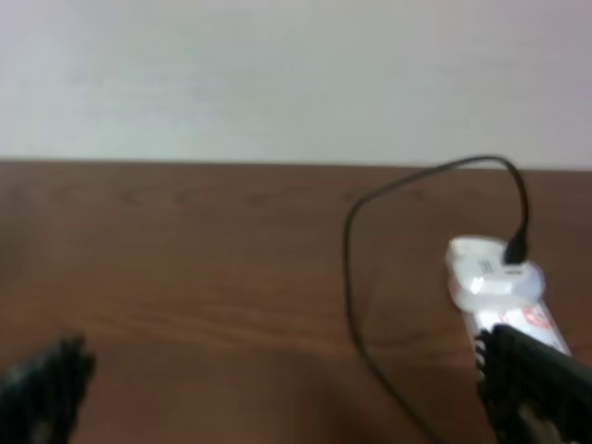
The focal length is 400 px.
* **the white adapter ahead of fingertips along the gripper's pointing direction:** 209mm.
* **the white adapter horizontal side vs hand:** Right.
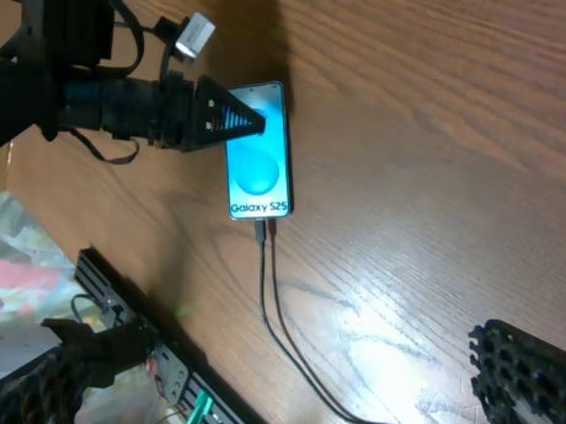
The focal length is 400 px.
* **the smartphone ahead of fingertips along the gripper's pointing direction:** 358mm.
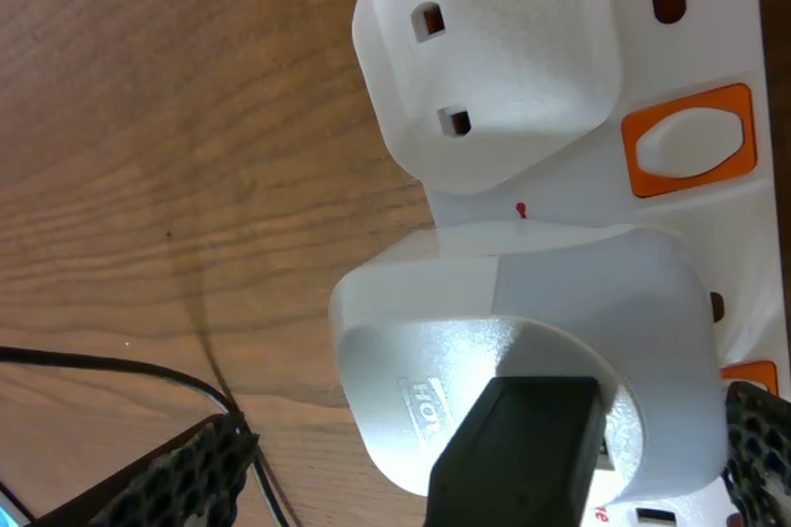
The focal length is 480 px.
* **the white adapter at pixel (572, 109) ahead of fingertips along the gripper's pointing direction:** 14mm.
